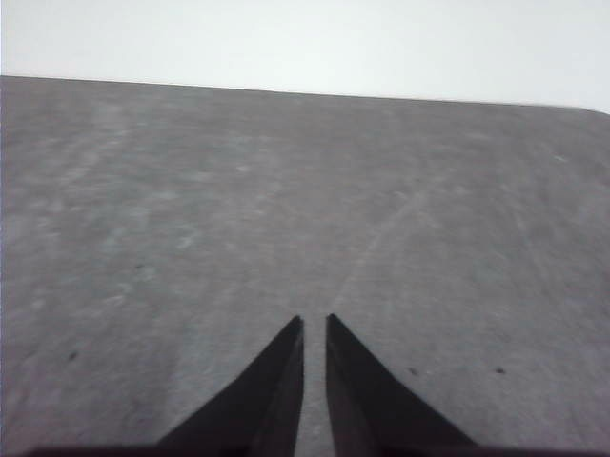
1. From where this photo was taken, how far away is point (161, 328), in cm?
The camera is 27.1 centimeters from point (161, 328).
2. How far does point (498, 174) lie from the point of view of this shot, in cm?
Roughly 49.2 centimeters.
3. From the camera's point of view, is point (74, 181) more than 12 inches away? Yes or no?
Yes.
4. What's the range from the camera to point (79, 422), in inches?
Estimated at 8.5 inches.
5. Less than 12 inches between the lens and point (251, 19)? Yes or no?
No.
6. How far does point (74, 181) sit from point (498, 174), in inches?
My estimate is 17.6 inches.
